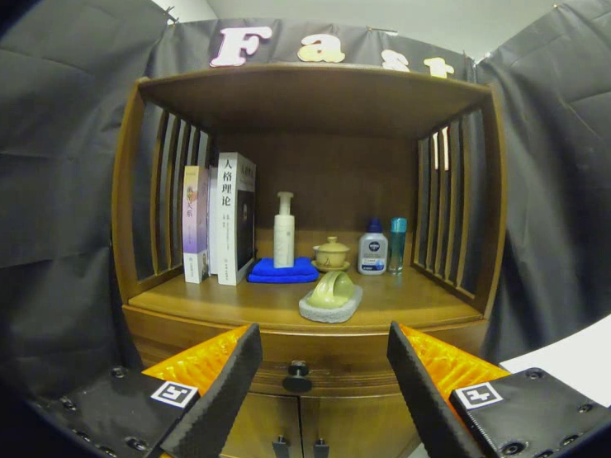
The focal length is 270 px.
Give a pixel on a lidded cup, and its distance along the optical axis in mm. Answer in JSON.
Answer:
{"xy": [332, 253], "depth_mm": 568}

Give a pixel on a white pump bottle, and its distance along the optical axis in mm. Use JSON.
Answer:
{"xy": [284, 230], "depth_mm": 564}

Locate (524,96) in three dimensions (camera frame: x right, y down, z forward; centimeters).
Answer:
(105.0, -74.4, 82.8)

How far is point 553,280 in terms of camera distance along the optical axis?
2.219ft

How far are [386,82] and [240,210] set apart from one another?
36.2 centimetres

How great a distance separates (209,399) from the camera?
0.07 m

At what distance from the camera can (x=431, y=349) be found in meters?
0.11

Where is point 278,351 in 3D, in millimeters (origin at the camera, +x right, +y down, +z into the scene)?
(-38, 180, 315)

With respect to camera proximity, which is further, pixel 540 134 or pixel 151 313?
pixel 540 134

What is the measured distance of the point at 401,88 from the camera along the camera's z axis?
0.33m

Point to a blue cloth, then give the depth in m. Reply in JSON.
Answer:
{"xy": [287, 275], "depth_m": 0.515}

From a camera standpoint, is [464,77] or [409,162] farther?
[464,77]

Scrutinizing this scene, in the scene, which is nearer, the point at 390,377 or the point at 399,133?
the point at 390,377

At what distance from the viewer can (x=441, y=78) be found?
0.29m

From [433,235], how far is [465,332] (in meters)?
0.29

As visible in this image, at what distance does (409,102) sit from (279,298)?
433 mm

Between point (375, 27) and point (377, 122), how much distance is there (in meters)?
1.32

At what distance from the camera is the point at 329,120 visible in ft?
1.70

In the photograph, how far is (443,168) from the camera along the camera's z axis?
47.6 centimetres

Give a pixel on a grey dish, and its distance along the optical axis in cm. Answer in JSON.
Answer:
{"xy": [332, 301], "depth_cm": 33.8}

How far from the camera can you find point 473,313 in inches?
12.62

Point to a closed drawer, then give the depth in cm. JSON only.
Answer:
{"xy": [343, 359], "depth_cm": 31.1}

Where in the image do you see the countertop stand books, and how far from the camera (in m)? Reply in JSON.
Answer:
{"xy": [225, 216], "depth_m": 0.467}
